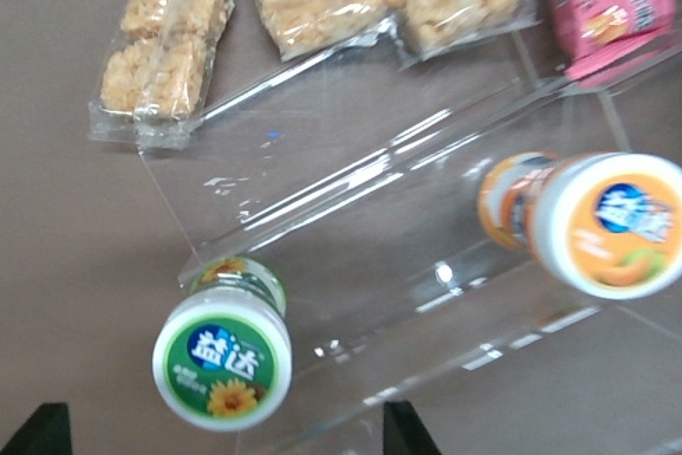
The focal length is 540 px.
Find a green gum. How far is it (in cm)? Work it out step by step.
Pixel: (222, 373)
Edges: (152, 357), (288, 339)
Span in pixels = √((288 − 152)² + (357 − 339)²) = 137 px
Actual span ≈ 5.4 cm
Depth = focal length × actual span / span in pixels = 540 × 5.4 / 137 = 21.3 cm
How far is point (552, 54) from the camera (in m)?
0.340
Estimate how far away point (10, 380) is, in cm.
40.2
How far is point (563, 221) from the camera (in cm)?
19.6
